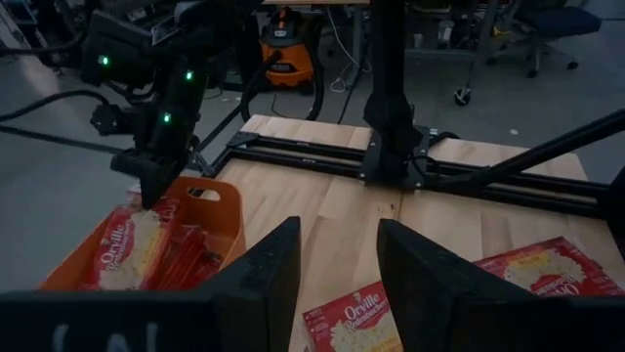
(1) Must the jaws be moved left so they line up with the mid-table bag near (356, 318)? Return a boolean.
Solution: False
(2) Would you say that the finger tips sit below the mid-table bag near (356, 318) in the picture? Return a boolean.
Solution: False
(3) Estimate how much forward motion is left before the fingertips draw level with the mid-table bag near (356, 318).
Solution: Around 246mm
